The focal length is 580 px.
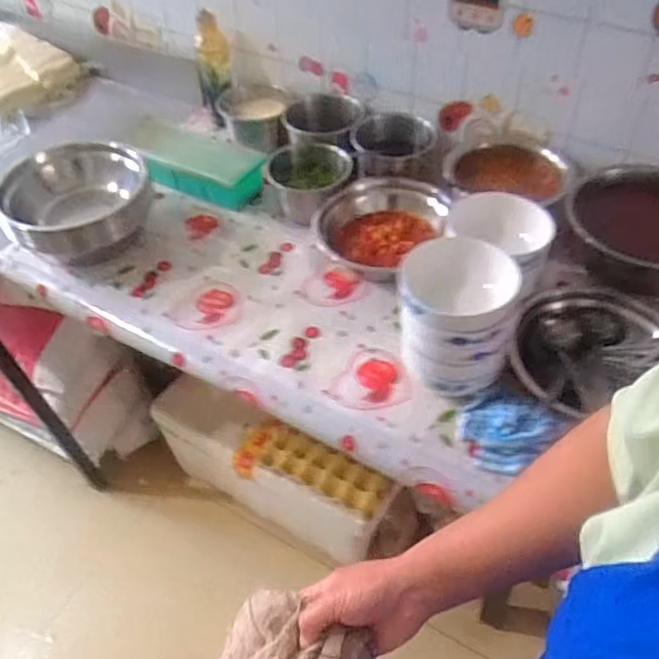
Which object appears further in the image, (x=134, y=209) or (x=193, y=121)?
(x=193, y=121)

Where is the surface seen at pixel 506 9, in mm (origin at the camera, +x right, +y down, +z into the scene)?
(262, -468, 875)

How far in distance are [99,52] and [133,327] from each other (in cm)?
75.4

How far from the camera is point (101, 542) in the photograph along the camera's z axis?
1493mm

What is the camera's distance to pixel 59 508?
5.068 ft

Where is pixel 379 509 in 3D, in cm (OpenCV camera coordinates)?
(10.3, 36.6, 116.1)

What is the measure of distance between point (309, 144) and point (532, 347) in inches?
22.43

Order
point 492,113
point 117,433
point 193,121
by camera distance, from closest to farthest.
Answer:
point 492,113 < point 193,121 < point 117,433

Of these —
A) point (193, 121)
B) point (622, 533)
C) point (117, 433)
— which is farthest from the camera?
point (117, 433)

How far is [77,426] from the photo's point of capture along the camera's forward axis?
1404 millimetres

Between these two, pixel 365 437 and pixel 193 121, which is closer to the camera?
pixel 365 437

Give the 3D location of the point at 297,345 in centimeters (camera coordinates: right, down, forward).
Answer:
(-4.7, 2.7, 91.6)

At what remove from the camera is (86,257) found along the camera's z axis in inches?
39.83

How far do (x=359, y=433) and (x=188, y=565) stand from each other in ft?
2.952

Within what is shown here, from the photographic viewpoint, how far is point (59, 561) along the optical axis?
146.8cm

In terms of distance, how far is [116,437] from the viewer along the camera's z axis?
1.496 metres

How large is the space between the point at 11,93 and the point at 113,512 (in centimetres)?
104.6

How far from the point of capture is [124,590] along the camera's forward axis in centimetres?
142.8

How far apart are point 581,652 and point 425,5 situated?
98.6 centimetres

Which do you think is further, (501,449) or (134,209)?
(134,209)

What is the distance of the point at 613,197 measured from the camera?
2.986 feet

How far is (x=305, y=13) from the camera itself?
115.1 cm

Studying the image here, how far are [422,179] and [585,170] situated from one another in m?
0.275
